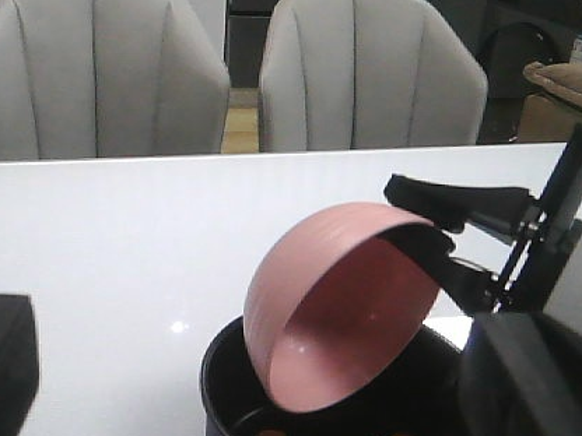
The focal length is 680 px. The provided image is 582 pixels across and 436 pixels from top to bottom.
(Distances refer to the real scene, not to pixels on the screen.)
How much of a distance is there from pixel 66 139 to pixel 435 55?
0.761m

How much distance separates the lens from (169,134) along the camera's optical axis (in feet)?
4.383

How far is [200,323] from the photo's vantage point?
1.971ft

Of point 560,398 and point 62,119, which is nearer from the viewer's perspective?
point 560,398

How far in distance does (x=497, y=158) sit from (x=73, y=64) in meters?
0.795

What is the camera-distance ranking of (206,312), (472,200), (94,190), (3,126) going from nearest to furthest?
(472,200) → (206,312) → (94,190) → (3,126)

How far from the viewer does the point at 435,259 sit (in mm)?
367

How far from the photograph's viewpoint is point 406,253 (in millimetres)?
377

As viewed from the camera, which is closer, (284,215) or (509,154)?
(284,215)

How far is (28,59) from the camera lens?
124.2 centimetres

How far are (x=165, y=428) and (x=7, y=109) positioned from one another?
0.905 metres

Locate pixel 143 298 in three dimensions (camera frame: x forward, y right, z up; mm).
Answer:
(627, -136, -74)

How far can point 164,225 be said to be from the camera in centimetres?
75.5

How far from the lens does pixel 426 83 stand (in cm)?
142.8

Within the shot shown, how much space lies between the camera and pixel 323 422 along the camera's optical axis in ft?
1.647

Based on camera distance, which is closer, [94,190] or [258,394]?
[258,394]

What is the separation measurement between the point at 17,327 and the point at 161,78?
127.3cm

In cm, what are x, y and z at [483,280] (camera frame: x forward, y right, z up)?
(35.1, 9.6, -3.1)

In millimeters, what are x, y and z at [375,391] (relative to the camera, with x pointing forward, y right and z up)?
(502, 60, -124)

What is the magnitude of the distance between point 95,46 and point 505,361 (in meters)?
1.330

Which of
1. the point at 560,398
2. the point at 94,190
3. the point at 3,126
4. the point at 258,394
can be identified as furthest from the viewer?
the point at 3,126

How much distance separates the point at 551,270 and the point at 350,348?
0.142m

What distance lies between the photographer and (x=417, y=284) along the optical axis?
41.5 cm
